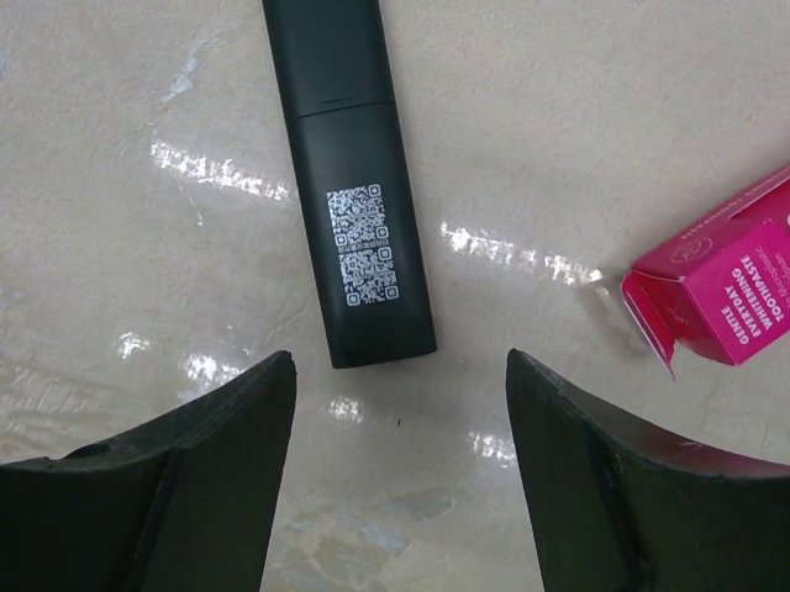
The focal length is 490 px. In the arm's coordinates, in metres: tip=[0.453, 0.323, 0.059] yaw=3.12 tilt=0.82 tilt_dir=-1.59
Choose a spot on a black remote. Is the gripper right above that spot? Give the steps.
Black remote: pixel (352, 185)
Going straight down, the gripper lands at: (401, 349)
Gap right in the picture ≈ -0.017 m
Gap up in the picture ≈ 0.057 m
Picture right, in the arm's axes = (cos(yaw), sin(yaw)) = (cos(3.12), sin(3.12)) = (-1.000, 0.022)
Picture up, in the arm's axes = (-sin(yaw), cos(yaw)) = (-0.022, -1.000)
Move = gap right × picture right + gap up × picture up = -0.017 × (-1.000, 0.022) + 0.057 × (-0.022, -1.000) = (0.016, -0.057) m
Goal = tip + move = (0.453, 0.323) + (0.016, -0.057) = (0.469, 0.266) m
Distance to move = √(0.016² + (-0.057)²) = 0.059 m
Lined up (within 0.02 m)? 0.059 ≥ 0.02, so no
